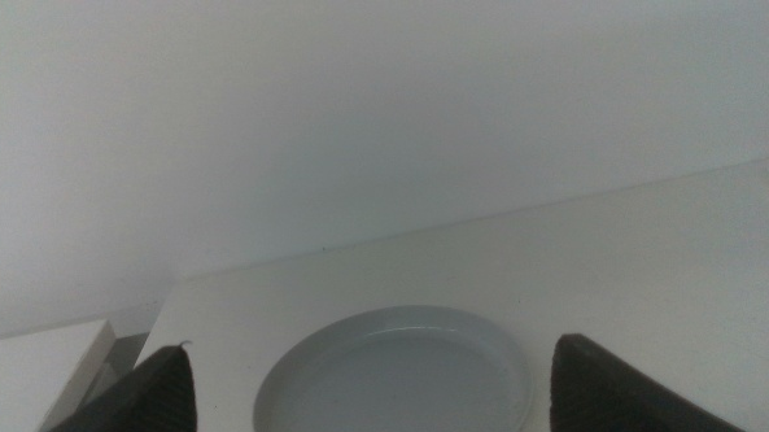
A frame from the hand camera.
| side shift to align with the grey bowl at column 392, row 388 | right: 2.4 cm |
| the grey bowl distance along gripper axis | 25.1 cm |
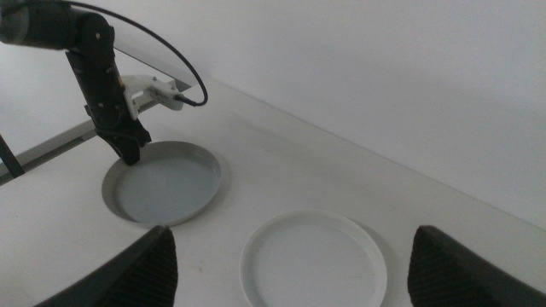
| side shift to align with the white bowl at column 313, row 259 | right: 4.7 cm |
| the white bowl distance along gripper axis | 34.6 cm |
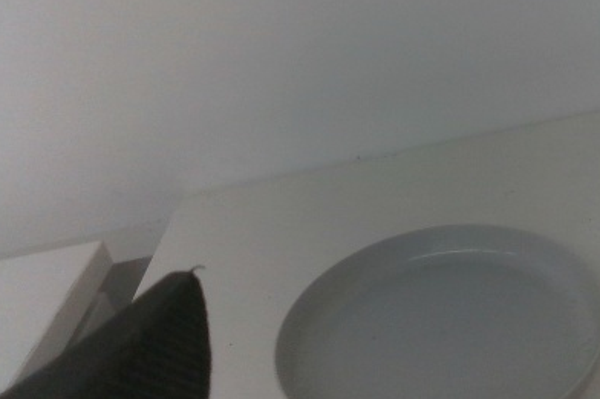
| side shift to align with the light grey bowl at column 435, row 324 | right: 2.0 cm |
| the light grey bowl distance along gripper axis | 24.7 cm |
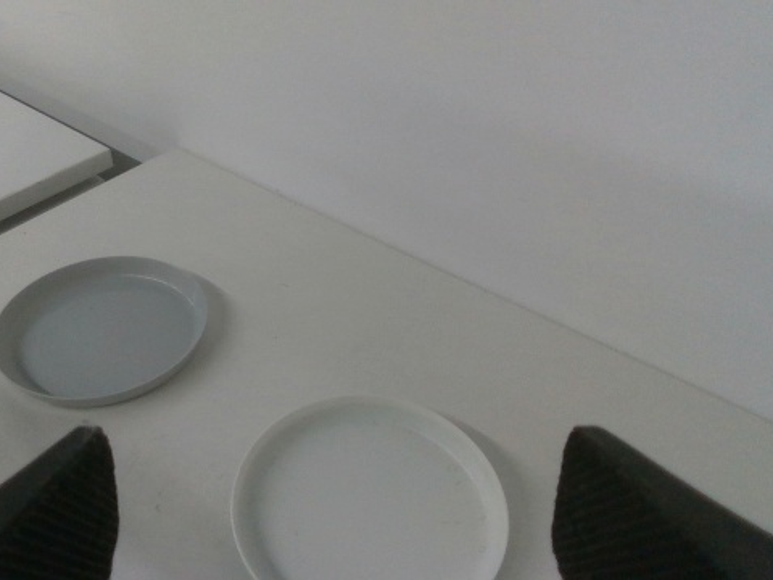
| side shift to align with the white bowl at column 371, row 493 | right: 4.5 cm |
| the white bowl distance along gripper axis | 34.5 cm |
